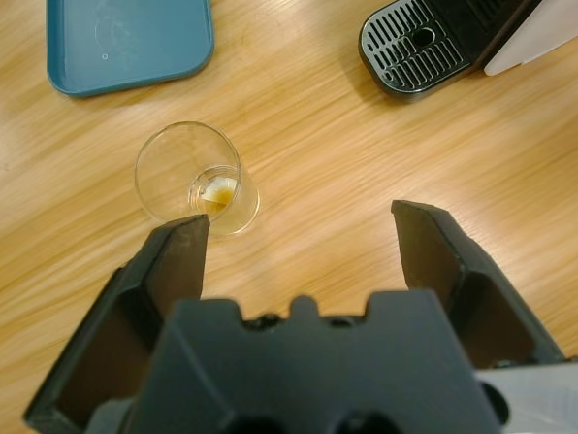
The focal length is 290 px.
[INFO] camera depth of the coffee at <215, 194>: 276 mm.
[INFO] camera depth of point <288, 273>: 260 mm.
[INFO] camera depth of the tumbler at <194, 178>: 281 mm.
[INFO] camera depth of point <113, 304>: 71 mm.
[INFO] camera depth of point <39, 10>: 324 mm.
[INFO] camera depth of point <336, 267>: 257 mm.
